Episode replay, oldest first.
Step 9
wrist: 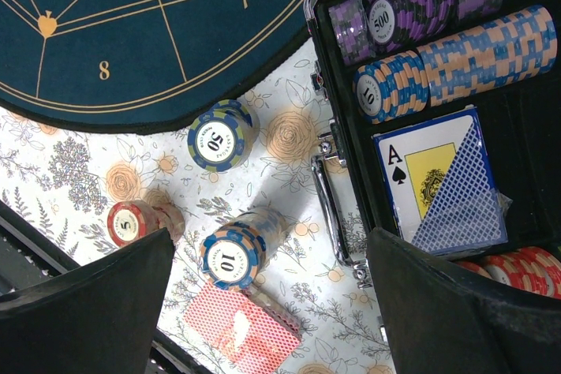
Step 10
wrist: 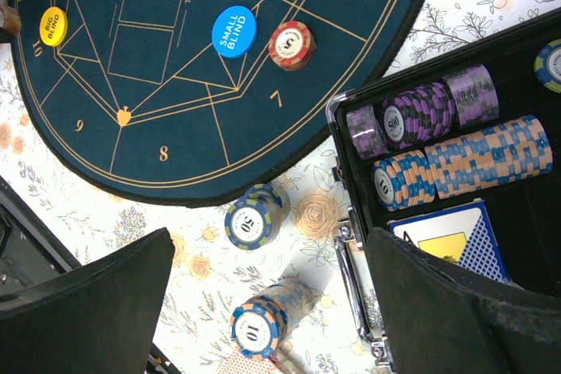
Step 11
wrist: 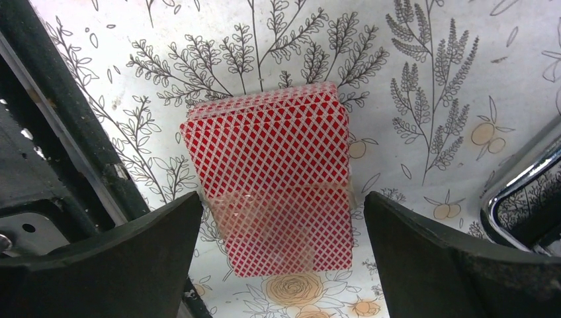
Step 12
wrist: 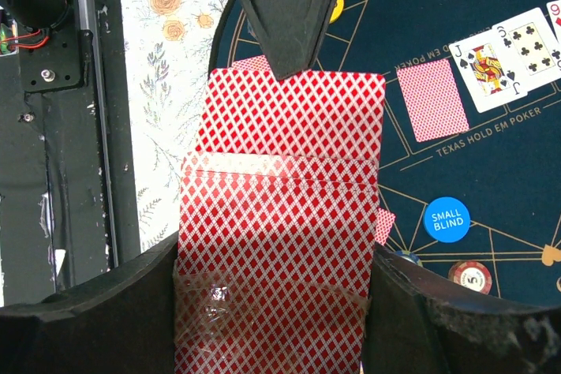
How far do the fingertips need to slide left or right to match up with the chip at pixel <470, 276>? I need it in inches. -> right: 8.3 inches
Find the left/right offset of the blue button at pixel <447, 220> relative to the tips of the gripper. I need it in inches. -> right: 7.7 inches
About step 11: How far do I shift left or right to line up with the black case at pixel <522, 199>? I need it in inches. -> right: 5.1 inches
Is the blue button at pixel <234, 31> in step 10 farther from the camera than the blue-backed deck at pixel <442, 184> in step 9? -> yes
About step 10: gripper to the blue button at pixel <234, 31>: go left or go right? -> left
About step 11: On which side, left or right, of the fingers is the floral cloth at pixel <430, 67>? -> right
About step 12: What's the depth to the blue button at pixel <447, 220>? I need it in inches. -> 14.7 inches
